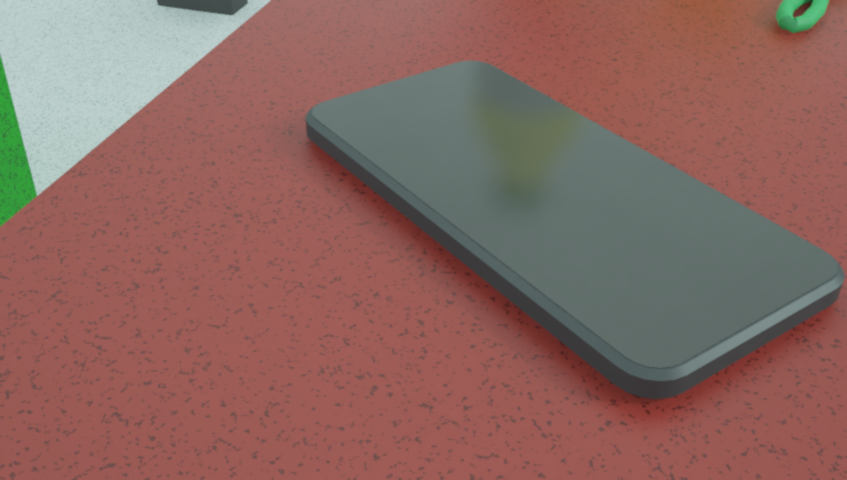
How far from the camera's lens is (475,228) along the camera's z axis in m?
0.232

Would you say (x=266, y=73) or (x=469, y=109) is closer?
(x=469, y=109)

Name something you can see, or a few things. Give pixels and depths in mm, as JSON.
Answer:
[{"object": "phone", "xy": [579, 224], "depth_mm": 234}]

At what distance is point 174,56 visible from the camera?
2205 millimetres

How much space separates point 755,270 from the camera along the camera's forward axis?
21.9cm

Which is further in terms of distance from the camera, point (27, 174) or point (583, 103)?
point (27, 174)

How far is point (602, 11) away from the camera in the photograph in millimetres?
372

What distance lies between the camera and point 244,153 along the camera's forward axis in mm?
277

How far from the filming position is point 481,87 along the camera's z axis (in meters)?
0.296

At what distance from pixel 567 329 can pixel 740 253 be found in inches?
2.02

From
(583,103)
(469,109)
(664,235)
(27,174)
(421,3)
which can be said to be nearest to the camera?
(664,235)

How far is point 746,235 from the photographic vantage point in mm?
231

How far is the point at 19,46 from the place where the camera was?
2239mm

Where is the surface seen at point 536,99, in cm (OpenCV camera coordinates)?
(3.5, -4.3, 29.0)

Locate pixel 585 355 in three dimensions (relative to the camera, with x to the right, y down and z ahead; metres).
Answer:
(0.035, 0.025, 0.202)

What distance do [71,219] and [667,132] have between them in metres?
0.175

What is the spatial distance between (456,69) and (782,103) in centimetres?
10.7

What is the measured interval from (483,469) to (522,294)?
0.048 metres
